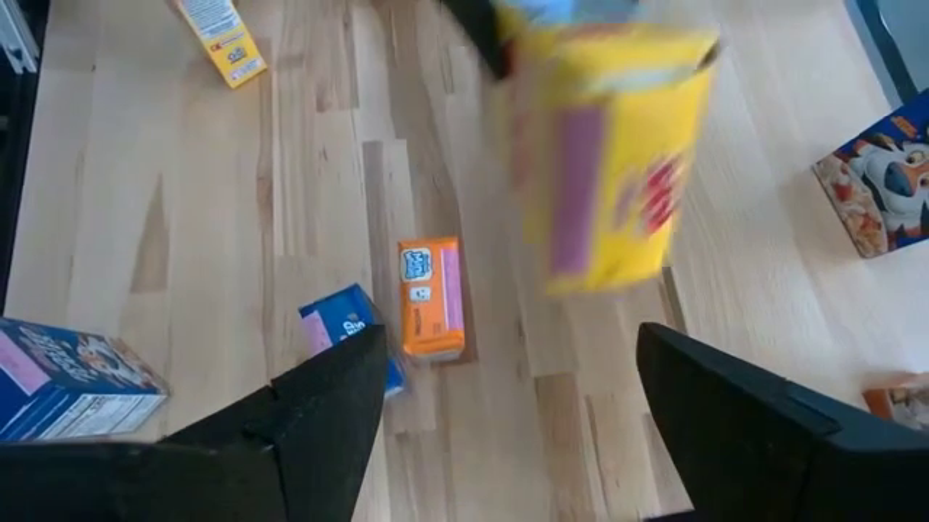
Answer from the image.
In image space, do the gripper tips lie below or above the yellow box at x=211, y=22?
The gripper tips appear below the yellow box at x=211, y=22 in the photo.
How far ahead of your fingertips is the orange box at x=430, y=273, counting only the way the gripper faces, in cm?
Only counting the approach direction, the orange box at x=430, y=273 is forward of the fingertip plane by 19.0 cm.
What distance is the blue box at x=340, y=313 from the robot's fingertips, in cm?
The separation between the fingertips and the blue box at x=340, y=313 measures 21.3 cm.
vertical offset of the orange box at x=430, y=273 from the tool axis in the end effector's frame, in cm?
The TCP, moving up or down in the gripper's own frame to center on the orange box at x=430, y=273, needs to go 6.0 cm down.
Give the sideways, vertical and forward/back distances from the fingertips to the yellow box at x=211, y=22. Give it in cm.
Relative to the jaws and in their own frame, the yellow box at x=211, y=22 is 24.0 cm to the left, 10.8 cm up and 35.7 cm forward.
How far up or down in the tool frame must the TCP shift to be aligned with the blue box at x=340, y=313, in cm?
In the gripper's frame, the vertical correction needed to align with the blue box at x=340, y=313 is 8.1 cm down.
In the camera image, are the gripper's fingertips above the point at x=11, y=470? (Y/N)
Y.
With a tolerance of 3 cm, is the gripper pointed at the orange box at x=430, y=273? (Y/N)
N
